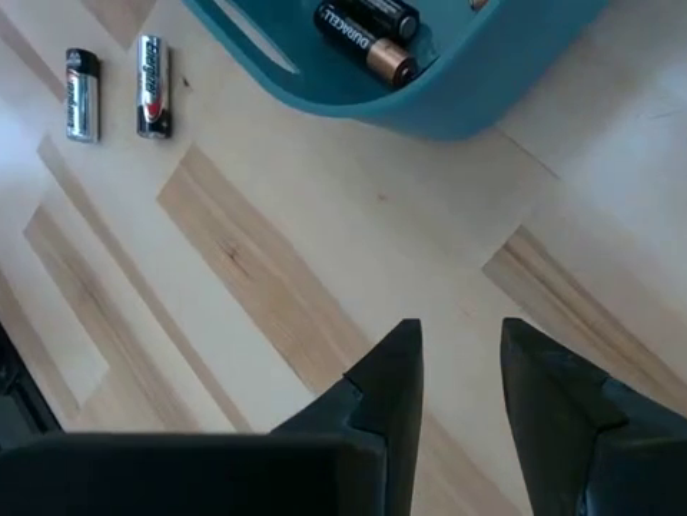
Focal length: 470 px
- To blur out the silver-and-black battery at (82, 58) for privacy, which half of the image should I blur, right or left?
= left
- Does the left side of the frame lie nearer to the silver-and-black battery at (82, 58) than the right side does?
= yes
